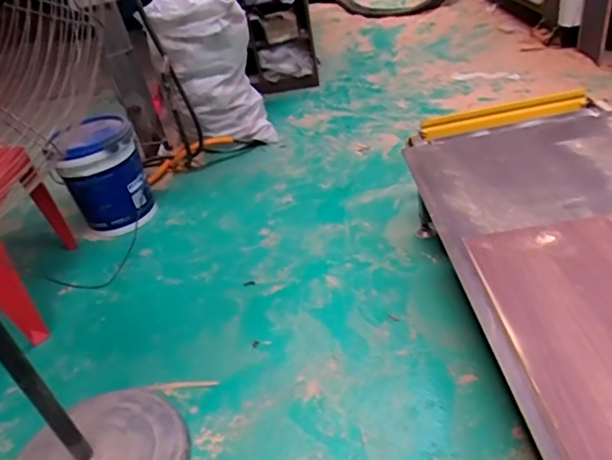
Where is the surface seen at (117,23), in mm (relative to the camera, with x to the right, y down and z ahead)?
(-695, -759, 1872)

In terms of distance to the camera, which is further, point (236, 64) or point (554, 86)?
point (554, 86)

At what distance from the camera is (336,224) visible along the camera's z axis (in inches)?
66.75

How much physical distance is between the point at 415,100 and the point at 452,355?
4.627ft

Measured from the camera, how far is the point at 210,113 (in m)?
2.04

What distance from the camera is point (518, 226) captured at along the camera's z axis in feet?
3.47

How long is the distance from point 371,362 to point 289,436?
267 millimetres

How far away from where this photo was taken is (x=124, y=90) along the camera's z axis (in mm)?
2009

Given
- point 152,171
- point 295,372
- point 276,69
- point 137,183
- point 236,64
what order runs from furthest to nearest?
point 276,69, point 152,171, point 236,64, point 137,183, point 295,372

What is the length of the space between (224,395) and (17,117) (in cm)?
112.0

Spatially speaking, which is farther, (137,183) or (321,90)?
(321,90)

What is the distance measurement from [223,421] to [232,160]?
47.66 inches

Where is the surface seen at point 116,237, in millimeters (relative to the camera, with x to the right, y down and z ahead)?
(-681, 26, 1821)

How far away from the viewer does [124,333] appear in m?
1.42

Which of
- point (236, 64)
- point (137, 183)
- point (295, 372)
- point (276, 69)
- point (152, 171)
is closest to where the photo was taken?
point (295, 372)

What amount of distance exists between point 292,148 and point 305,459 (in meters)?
1.36

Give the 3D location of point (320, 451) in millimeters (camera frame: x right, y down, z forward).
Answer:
(30, 471, 1073)

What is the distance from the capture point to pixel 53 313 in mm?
1568

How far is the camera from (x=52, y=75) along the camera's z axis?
5.773 ft

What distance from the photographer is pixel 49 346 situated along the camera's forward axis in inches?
56.85

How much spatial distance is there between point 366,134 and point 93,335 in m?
1.29

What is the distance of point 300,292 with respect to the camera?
4.727ft
